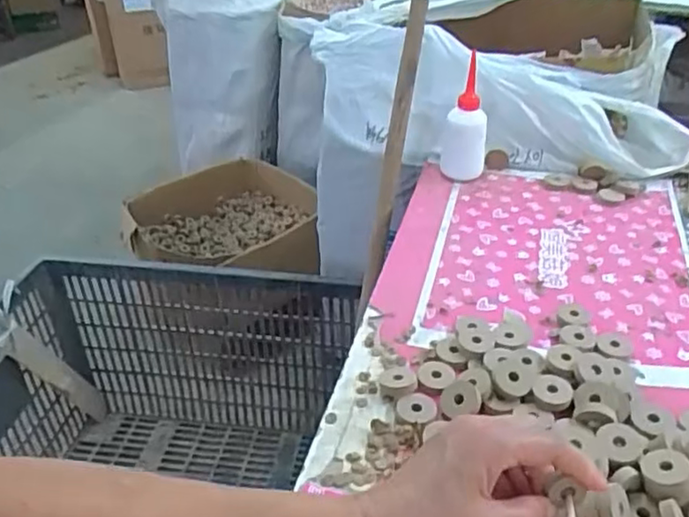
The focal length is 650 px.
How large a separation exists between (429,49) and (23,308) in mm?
817

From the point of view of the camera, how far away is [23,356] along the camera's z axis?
1.157 m

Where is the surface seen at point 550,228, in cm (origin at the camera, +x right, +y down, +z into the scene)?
(26.1, -3.7, 80.9)

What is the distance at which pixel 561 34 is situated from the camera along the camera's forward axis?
1237 mm

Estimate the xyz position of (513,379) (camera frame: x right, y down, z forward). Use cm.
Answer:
(15.1, 10.8, 57.2)

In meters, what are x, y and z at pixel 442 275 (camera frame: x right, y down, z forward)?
(0.111, 0.019, 0.728)

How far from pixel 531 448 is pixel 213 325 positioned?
95.1 centimetres

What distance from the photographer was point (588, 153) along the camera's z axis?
89.5cm

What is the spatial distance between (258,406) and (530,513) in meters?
1.013

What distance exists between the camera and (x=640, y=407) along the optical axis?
21.72 inches

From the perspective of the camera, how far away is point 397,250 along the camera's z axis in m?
0.766

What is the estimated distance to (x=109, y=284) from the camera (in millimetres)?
1232

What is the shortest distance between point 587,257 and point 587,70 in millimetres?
415

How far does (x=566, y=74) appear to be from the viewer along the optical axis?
1015mm

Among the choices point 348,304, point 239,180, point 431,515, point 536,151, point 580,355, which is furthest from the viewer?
point 239,180

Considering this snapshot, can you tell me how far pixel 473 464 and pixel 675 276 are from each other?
472 mm

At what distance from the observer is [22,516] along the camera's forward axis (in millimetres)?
324

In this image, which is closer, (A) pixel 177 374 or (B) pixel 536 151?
(B) pixel 536 151

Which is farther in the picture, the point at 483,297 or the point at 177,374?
the point at 177,374

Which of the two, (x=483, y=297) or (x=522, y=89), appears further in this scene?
(x=522, y=89)

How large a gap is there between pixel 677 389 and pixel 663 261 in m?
0.214

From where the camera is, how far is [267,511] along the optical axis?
35.1 centimetres

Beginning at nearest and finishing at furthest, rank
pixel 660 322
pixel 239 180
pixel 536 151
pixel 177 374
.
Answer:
pixel 660 322
pixel 536 151
pixel 177 374
pixel 239 180
